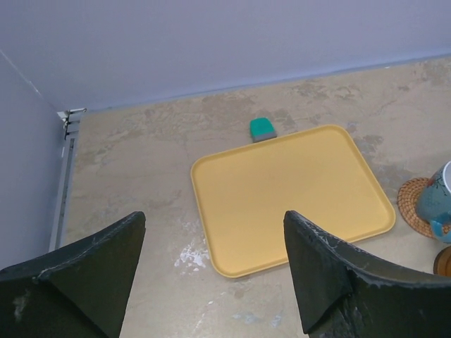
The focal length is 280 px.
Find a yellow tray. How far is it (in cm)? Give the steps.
Position in the image: (293, 191)
Opposite edges: (201, 222), (374, 175)
Apparent size = sqrt((374 - 201)^2 + (222 - 175)^2) = 179 px
True size: about 31.0 cm
Distance = focal length * true size / apparent size = 280 * 31.0 / 179 = 48.5 cm
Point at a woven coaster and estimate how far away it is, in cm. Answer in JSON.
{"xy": [412, 204], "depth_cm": 45.3}
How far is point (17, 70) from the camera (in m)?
0.51
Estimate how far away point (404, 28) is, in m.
0.57
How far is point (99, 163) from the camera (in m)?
0.53
